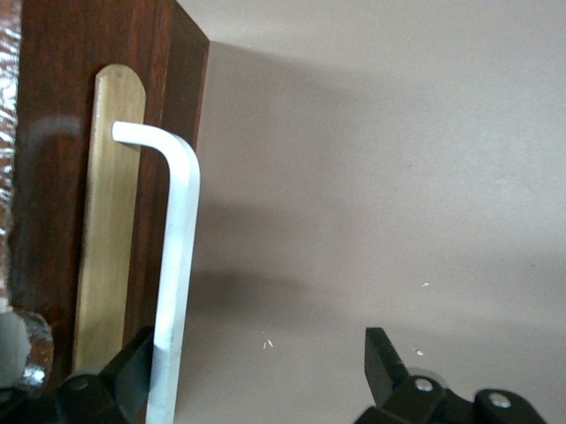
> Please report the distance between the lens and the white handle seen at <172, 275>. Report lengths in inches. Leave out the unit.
5.1
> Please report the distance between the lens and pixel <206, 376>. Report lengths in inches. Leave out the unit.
11.7
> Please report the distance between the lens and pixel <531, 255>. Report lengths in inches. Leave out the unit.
9.8
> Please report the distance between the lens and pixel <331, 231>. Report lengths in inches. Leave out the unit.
10.7
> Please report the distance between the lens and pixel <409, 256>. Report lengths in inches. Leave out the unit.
10.4
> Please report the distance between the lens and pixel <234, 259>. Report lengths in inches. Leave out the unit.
11.2
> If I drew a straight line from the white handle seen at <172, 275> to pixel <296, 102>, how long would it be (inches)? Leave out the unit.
7.3
